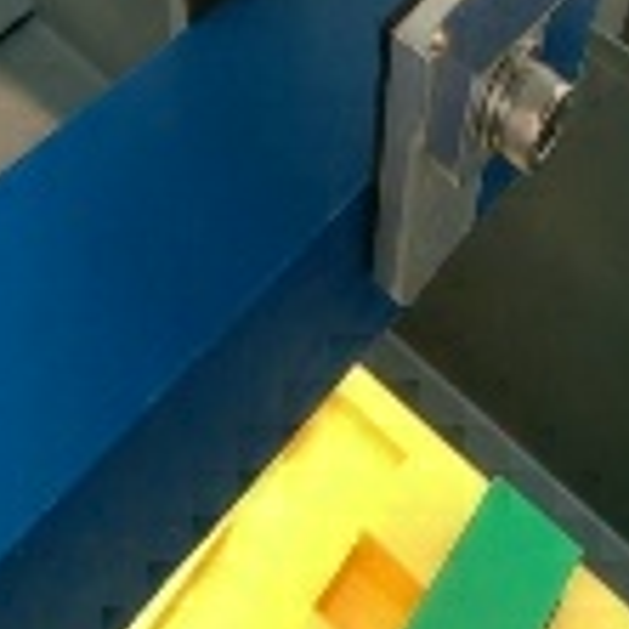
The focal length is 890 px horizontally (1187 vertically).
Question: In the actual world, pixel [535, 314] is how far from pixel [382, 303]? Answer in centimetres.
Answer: about 27.8 cm

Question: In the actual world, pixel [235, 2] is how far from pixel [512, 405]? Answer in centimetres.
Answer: about 32.2 cm

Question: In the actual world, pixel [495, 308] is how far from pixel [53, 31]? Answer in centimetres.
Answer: about 31.0 cm

